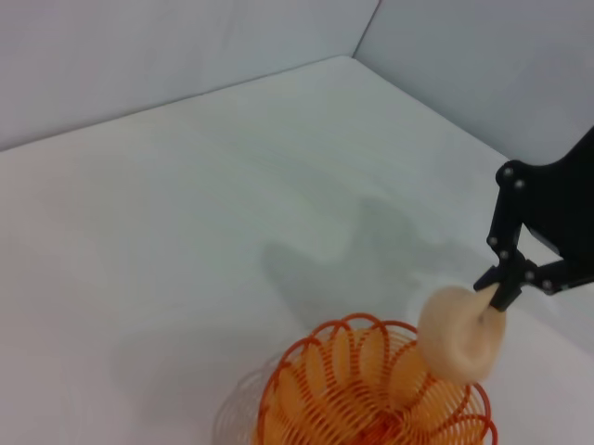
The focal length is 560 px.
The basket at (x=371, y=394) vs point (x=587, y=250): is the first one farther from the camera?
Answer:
Yes.
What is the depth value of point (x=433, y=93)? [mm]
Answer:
Somewhere near 892 millimeters.
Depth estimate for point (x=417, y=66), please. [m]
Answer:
Roughly 0.890 meters from the viewpoint.
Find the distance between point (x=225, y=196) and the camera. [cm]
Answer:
Somewhere near 51.3 centimeters.
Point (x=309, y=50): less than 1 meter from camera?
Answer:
Yes.
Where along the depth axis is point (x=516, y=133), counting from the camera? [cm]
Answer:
Point (x=516, y=133) sits about 84.5 centimeters away.
